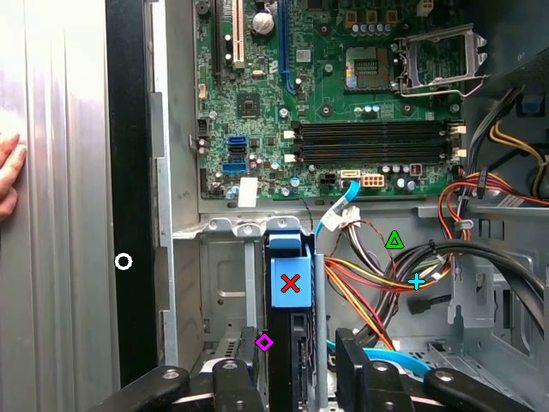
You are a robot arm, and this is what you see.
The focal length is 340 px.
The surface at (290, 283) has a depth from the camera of 0.178 m.
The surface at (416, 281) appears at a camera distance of 0.268 m.
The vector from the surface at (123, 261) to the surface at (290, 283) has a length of 0.083 m.
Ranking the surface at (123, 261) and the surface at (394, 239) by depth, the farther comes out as the surface at (394, 239).
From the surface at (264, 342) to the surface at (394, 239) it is 0.195 m.
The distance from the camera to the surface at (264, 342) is 0.182 m.
